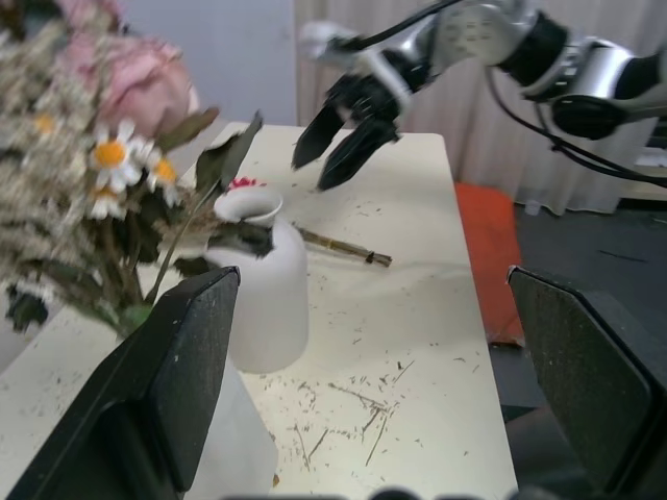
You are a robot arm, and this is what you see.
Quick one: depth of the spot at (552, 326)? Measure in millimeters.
84 mm
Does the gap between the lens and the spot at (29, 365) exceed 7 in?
yep
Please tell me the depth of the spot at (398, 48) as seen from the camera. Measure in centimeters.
35.6 cm
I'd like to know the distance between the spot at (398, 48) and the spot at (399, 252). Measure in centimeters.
20.9 cm
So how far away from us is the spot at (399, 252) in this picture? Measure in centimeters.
46.4 cm
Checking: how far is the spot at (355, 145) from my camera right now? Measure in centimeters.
37.4 cm
